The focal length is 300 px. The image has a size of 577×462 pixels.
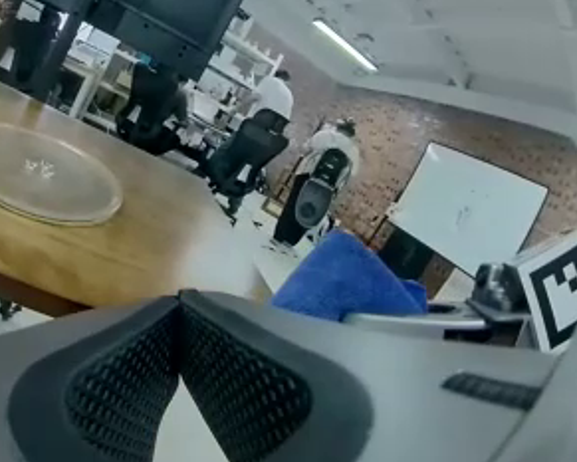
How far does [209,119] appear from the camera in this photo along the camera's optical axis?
135.09 inches

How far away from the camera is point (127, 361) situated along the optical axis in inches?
3.05

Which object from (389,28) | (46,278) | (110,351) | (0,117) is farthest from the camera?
(389,28)

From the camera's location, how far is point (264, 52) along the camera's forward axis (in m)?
3.849

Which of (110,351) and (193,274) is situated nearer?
(110,351)

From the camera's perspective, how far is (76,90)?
2107mm

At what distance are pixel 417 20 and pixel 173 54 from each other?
302.4 centimetres

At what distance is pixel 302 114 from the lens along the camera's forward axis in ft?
14.743

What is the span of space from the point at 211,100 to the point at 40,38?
228.0 centimetres

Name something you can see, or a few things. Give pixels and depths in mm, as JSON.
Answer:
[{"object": "plate", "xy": [34, 177], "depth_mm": 284}]

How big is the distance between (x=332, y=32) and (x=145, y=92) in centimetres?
250.3

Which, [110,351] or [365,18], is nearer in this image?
[110,351]

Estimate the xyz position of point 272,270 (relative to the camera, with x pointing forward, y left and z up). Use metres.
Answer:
(2.699, 0.129, -0.342)

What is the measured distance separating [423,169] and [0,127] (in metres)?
3.245

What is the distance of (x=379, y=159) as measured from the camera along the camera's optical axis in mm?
4282

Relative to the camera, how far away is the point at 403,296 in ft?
0.826

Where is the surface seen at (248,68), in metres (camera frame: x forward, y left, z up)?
(3.700, 0.432, 2.185)

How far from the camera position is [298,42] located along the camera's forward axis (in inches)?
157.10
